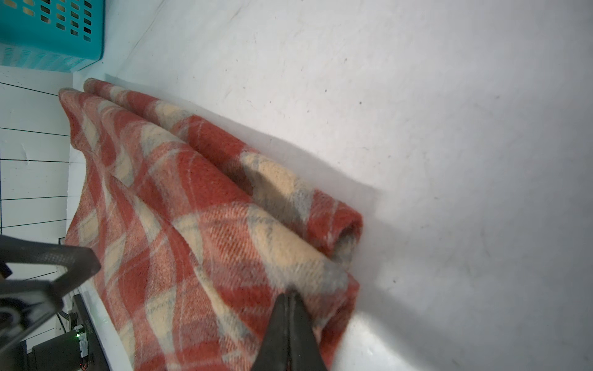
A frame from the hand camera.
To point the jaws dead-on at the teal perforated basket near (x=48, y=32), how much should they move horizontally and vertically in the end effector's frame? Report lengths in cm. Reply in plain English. The in-plane displacement from the gripper axis to the teal perforated basket near (x=48, y=32) amounts to 31.5 centimeters left and 13.4 centimeters up.
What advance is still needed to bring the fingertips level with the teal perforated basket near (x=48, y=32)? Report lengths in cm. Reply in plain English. To be level with the teal perforated basket near (x=48, y=32), the gripper must still advance 25.7 centimeters.
